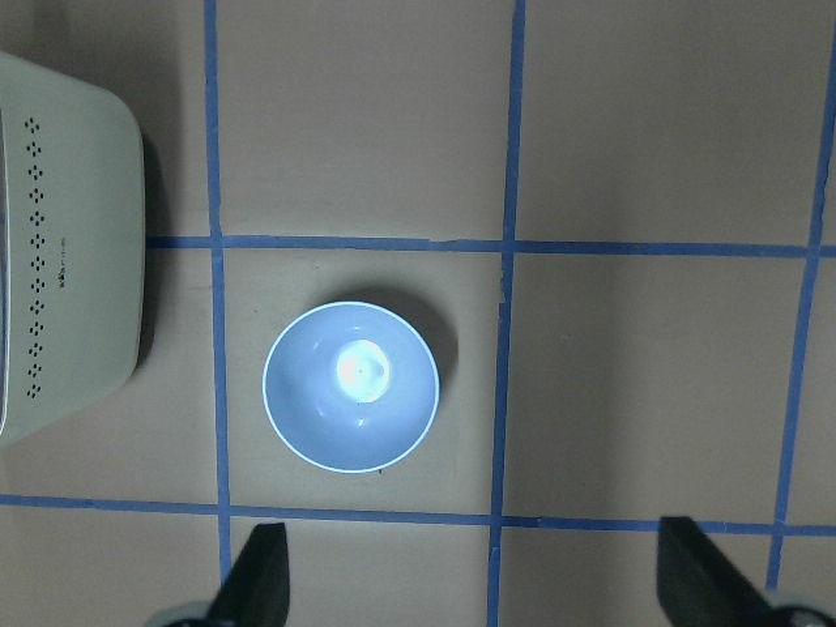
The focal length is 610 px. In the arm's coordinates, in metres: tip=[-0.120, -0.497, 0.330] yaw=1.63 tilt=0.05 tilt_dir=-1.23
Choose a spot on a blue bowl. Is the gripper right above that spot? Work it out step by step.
Blue bowl: at (349, 385)
Spot straight below the gripper: (458, 335)
Offset right in the picture ≈ -0.089 m
Offset up in the picture ≈ -0.040 m
Picture right, in the arm's axes = (cos(yaw), sin(yaw)) = (cos(1.63), sin(1.63)) = (-0.059, 0.998)
Picture up, in the arm's axes = (-sin(yaw), cos(yaw)) = (-0.998, -0.059)
Move = offset right · picture right + offset up · picture up = -0.089 · (-0.059, 0.998) + (-0.040) · (-0.998, -0.059) = (0.045, -0.086) m
Target = tip + move = (-0.120, -0.497) + (0.045, -0.086) = (-0.075, -0.583) m
Length of the move = √(0.045² + (-0.086)²) = 0.097 m
Lined up (within 0.02 m)? 0.097 ≥ 0.02, so no
